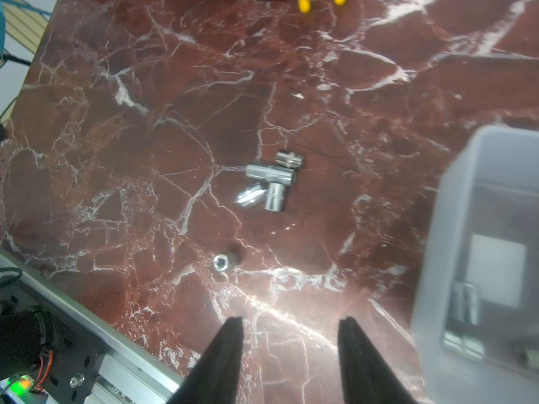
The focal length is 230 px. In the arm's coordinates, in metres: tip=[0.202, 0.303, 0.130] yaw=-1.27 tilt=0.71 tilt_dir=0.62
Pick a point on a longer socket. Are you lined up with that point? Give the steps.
Longer socket: pixel (268, 173)
Spot straight below the gripper: (322, 286)
Gap right in the image ~ -0.049 m
Gap up in the image ~ 0.098 m
Image right, in the arm's axes = (cos(yaw), sin(yaw)) = (cos(-1.27), sin(-1.27)) = (0.296, -0.955)
Image up, in the arm's axes = (-sin(yaw), cos(yaw)) = (0.955, 0.296)
Move = gap right * image right + gap up * image up = -0.049 * (0.296, -0.955) + 0.098 * (0.955, 0.296) = (0.079, 0.076) m
Target = tip + move = (0.202, 0.303) + (0.079, 0.076) = (0.281, 0.379) m
Length of the move = sqrt(0.079**2 + 0.076**2) = 0.110 m
Lined up (within 0.02 m)? 0.110 >= 0.02, so no
